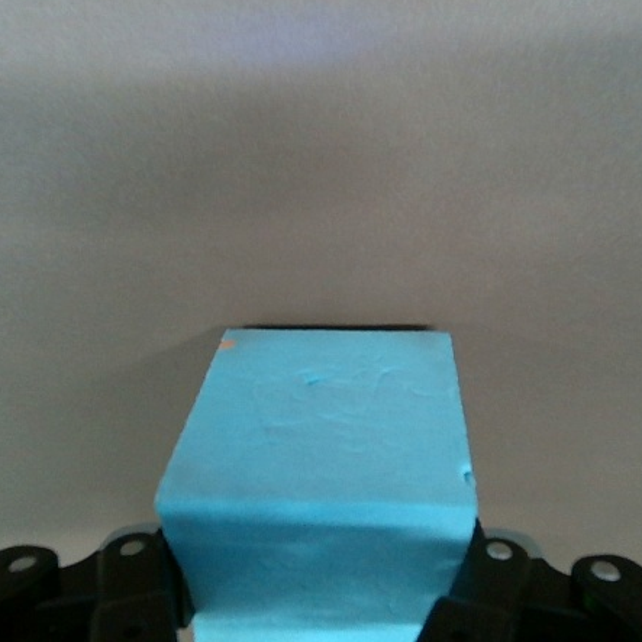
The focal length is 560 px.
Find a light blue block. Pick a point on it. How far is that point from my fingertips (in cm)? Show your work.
Where the fingertips would meet: at (331, 512), depth ≈ 16.4 cm
Light blue block: at (319, 505), depth ≈ 10.7 cm
Forward = object depth − fingertip depth = 10.7 − 16.4 = -5.7 cm
Right of the fingertips ≈ 0.1 cm
Down from the fingertips ≈ -2.3 cm
Straight-line distance = √(forward² + right² + down²) = √((-5.7)² + 0.1² + (-2.3)²) = 6.1 cm
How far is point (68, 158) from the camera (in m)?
0.135
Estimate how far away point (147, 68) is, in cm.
12.7
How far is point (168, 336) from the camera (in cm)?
15.9
